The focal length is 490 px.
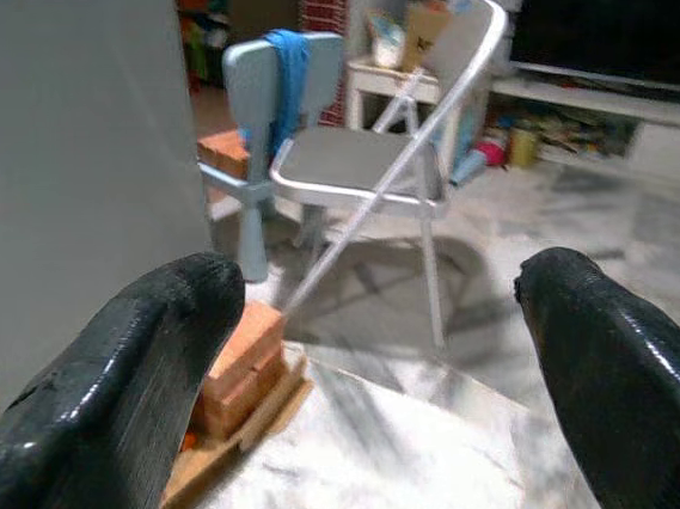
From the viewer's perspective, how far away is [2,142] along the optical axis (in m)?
0.486

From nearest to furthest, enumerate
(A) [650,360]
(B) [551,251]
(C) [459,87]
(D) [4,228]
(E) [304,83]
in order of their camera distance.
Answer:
(A) [650,360] < (B) [551,251] < (D) [4,228] < (C) [459,87] < (E) [304,83]

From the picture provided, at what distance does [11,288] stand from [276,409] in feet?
1.943

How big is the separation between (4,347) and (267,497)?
531 millimetres

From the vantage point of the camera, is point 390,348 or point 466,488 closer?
point 466,488

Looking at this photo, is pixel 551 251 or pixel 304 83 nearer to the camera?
pixel 551 251

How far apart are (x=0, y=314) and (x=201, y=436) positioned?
0.511m

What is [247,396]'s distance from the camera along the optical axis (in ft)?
3.080

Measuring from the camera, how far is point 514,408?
3.429 ft

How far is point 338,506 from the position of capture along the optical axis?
86.1 cm

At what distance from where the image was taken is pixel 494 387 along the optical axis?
3.581ft

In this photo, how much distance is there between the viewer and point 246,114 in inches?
44.33

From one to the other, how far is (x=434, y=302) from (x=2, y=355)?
82.2 cm

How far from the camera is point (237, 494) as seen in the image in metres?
0.872

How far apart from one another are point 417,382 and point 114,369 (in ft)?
3.567

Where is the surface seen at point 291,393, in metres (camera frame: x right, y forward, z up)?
(-0.106, 1.049, -0.300)

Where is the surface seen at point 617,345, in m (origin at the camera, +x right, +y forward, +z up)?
(0.040, 0.071, -0.013)

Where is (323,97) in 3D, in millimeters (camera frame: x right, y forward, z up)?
(-45, 1293, 418)

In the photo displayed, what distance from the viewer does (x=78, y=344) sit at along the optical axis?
67 millimetres

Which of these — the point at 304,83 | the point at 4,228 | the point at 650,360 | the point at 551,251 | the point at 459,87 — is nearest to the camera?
the point at 650,360

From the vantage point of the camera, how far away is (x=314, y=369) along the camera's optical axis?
1117mm

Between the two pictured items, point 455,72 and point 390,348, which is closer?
point 455,72

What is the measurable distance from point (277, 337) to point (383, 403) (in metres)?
0.272
